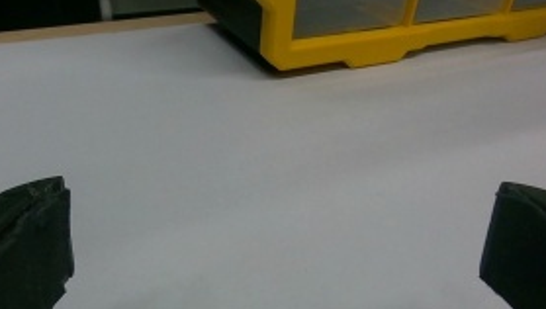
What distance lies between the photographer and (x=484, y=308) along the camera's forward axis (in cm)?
16.8

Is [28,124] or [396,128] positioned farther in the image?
[396,128]

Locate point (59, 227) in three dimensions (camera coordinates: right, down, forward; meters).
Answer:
(-0.043, 0.015, 0.081)

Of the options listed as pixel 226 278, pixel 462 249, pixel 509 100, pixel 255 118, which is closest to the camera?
pixel 226 278

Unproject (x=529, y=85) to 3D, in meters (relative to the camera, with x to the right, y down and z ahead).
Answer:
(0.201, -0.054, 0.356)

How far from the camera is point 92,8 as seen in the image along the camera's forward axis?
59.23 inches

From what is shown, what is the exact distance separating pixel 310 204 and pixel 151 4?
1.60 metres

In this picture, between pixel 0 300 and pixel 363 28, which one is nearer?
pixel 0 300

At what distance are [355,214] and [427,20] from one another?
0.25 metres

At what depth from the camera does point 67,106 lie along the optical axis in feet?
0.88

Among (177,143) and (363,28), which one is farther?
(363,28)

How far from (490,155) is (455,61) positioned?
15.2 centimetres

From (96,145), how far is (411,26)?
10.88 inches

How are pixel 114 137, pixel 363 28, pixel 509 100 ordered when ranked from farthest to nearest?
pixel 363 28
pixel 509 100
pixel 114 137

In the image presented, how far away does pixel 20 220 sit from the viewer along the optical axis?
70mm

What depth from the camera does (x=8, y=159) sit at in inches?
8.59

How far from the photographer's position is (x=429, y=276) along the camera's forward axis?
0.18 m

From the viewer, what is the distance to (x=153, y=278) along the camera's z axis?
16.3 cm

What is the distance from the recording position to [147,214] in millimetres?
194

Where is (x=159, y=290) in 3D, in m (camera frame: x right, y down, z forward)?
(-0.044, 0.053, 0.158)

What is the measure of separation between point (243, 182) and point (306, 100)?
0.345 ft

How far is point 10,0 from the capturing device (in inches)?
53.32

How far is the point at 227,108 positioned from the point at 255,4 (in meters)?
0.08
